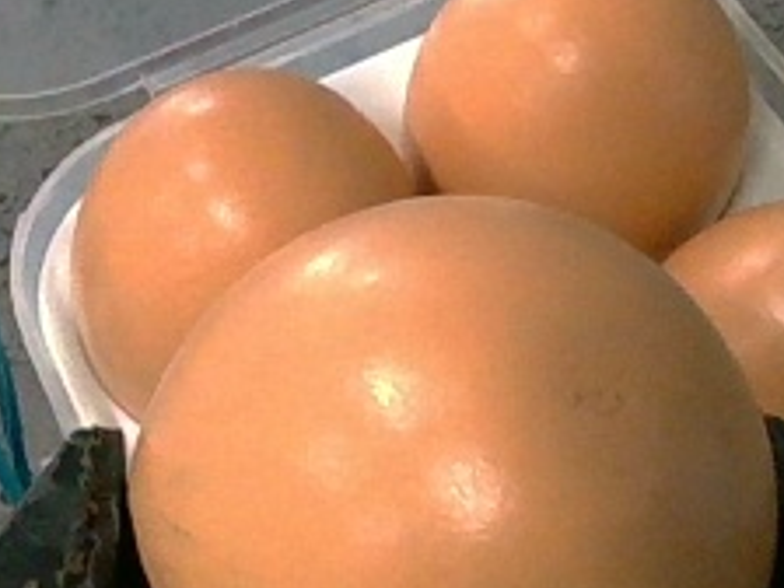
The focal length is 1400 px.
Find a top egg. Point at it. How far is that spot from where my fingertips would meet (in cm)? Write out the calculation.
Where the fingertips would meet: at (395, 470), depth: about 10.0 cm
Top egg: at (579, 78), depth: about 15.3 cm
Forward = object depth - fingertip depth = 15.3 - 10.0 = 5.3 cm
Right of the fingertips: about 2.4 cm
Down from the fingertips: about -3.1 cm
Distance = sqrt(forward^2 + right^2 + down^2) = sqrt(5.3^2 + 2.4^2 + (-3.1)^2) = 6.6 cm
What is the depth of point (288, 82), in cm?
15.7
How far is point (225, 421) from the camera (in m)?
0.085
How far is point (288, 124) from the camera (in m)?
0.151
